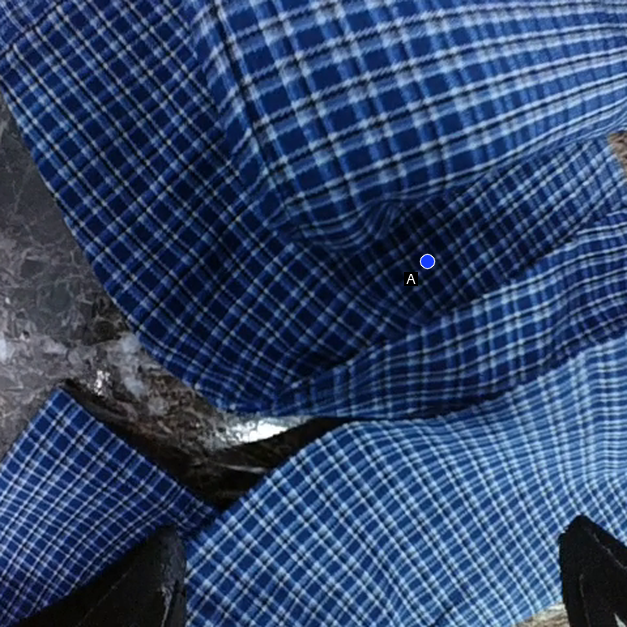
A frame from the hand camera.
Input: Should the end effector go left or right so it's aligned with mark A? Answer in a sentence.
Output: To line up with mark A, the gripper must shift right.
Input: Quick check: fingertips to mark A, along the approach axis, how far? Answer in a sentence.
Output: Along where the gripper points, the separation between its tips and mark A is 51 mm.
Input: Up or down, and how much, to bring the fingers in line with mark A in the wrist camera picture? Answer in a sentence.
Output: The up/down move of the end effector in its own frame that lines it up with mark A is 52 mm up.
